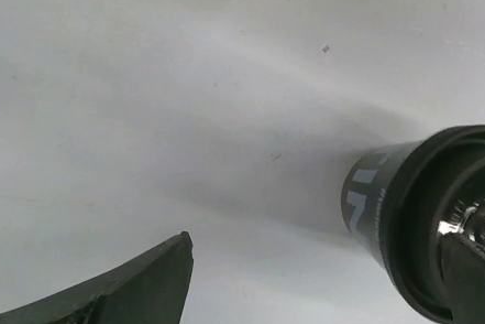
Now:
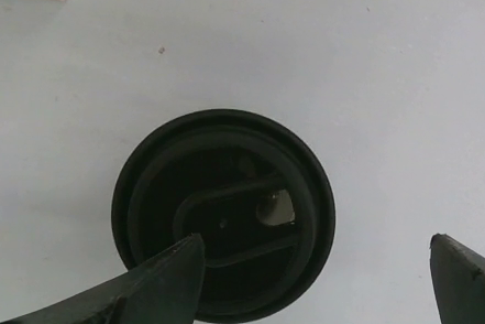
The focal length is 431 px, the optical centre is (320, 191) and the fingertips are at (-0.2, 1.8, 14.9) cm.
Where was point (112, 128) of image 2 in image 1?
[266, 119]
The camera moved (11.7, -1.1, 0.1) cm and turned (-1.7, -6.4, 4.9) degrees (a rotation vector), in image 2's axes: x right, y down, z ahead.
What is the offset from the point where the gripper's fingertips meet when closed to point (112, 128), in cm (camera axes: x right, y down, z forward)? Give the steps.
In image 1: (266, 119)
Lens distortion: small
Corrected for the turn = (266, 119) rotated by (1.7, 6.4, -4.9) degrees = (308, 109)
Disparity in x = 308 - 112 = 196 px
Pixels from centre = 308 - 320 = -12 px
Depth = (focal length × move right - pixels from centre × move ahead) / disparity = (431 × 11.7 - (-12) × 0.1) / 196 = (5042.7 - (-1.2)) / 196 = 5043.9 / 196 = 25.7 cm
Right of the camera = (x - centre x) × depth / focal length = (112 - 320) × 25.7 / 431 = -12.4 cm
Down from the camera = (y - centre y) × depth / focal length = (128 - 191) × 25.7 / 431 = -3.8 cm
From the fingertips = (right, down, depth) - fingertips = (-12.4, -3.8, 25.7) - (-0.2, 1.8, 14.9) = (-12.2, -5.6, 10.8) cm
Between the fingers? no
